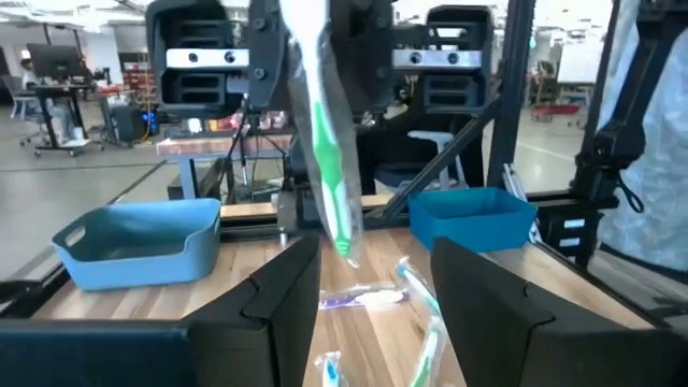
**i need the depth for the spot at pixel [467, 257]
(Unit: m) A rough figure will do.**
Close to 0.09 meters.

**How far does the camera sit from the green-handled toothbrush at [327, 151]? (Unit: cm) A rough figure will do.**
Maybe 15 centimeters.

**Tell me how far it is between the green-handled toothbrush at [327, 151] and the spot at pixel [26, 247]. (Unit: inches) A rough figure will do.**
They're about 127 inches apart.

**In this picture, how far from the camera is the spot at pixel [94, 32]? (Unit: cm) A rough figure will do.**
Its depth is about 448 centimeters.

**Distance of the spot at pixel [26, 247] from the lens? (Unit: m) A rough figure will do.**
It's about 2.43 meters away.

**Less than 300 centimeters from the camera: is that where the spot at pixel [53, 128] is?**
Nope.

